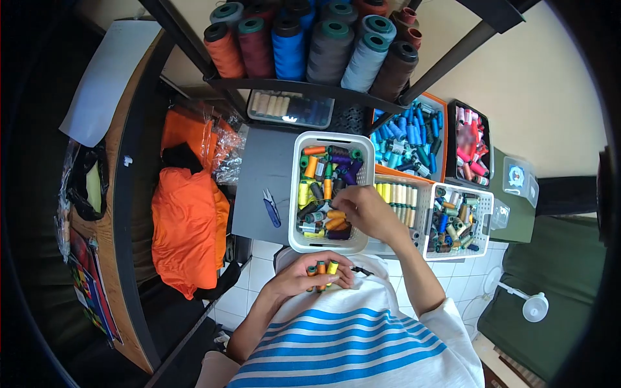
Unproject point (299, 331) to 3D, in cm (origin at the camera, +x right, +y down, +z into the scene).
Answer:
(-1.4, 19.4, 23.8)

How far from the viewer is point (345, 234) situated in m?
0.50

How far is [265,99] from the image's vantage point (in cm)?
42.5

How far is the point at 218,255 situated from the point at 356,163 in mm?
605

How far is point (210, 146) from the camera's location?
602 millimetres

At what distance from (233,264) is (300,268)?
0.76 m

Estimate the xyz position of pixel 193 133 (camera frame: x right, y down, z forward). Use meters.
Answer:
(-0.378, -0.205, 0.553)

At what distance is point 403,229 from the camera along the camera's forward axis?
12.34 inches

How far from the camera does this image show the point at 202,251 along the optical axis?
2.106 feet

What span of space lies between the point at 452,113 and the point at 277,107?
1.581ft

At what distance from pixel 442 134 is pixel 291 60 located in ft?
1.59

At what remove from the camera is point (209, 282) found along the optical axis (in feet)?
2.21

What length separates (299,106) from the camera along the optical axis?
425 mm

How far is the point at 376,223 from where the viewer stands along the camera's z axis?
1.034 ft

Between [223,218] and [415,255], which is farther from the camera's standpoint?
[223,218]

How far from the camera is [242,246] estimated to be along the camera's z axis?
125.4 cm

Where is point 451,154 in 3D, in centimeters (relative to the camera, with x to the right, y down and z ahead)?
(39.9, -11.6, 44.6)

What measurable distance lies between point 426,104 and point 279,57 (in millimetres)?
479

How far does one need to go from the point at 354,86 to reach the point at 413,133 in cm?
31.4
